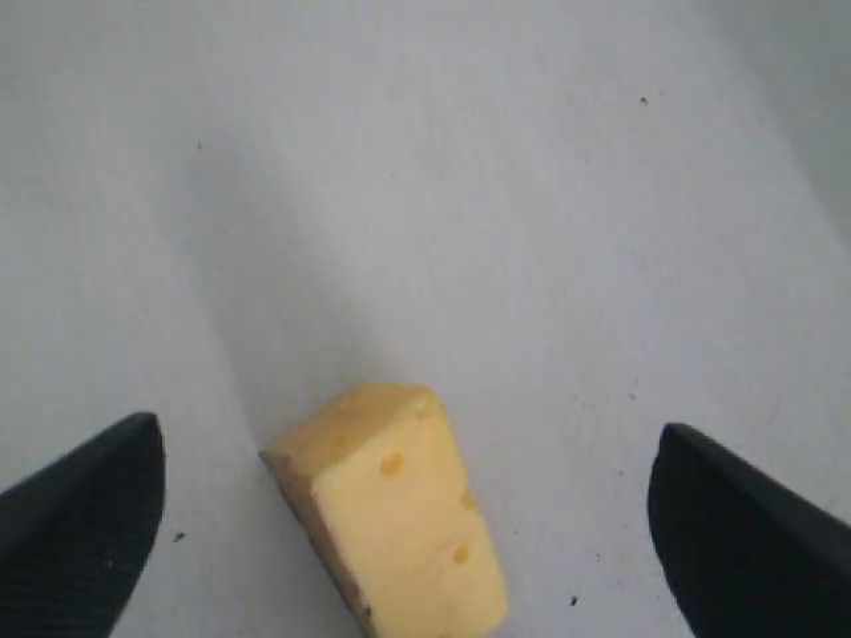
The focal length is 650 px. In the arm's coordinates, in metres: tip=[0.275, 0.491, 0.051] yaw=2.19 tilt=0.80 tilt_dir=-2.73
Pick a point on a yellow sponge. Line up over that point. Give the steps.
Yellow sponge: at (395, 528)
Spot straight below the gripper: (405, 476)
Error right in the picture ≈ -0.002 m
Error up in the picture ≈ -0.010 m
Picture right, in the arm's axes = (cos(yaw), sin(yaw)) = (cos(2.19), sin(2.19)) = (-0.580, 0.814)
Picture up, in the arm's axes = (-sin(yaw), cos(yaw)) = (-0.814, -0.580)
Move = error right × picture right + error up × picture up = -0.002 × (-0.580, 0.814) + (-0.010) × (-0.814, -0.580) = (0.009, 0.004) m
Goal = tip + move = (0.275, 0.491) + (0.009, 0.004) = (0.284, 0.495) m
Length of the move = √(0.009² + 0.004²) = 0.010 m
Lined up before moving (within 0.02 m)? 0.010 < 0.02, so yes
